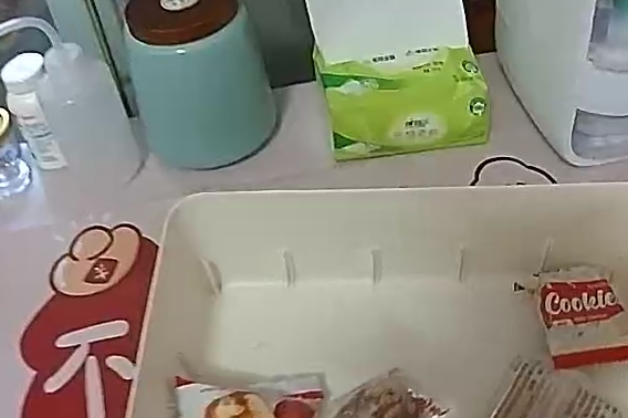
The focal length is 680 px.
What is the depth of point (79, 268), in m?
0.502
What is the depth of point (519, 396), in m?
0.340
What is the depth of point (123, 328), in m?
0.462
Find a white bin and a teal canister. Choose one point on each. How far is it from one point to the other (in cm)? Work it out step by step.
White bin: at (342, 284), depth ~ 45.2 cm
Teal canister: at (207, 104), depth ~ 49.5 cm
Offset across the image ~ 16.0 cm
Depth offset = 49.5 - 45.2 = 4.3 cm
Total distance = sqrt(offset across the image**2 + depth offset**2) = sqrt(16.0**2 + 4.3**2) = 16.6 cm
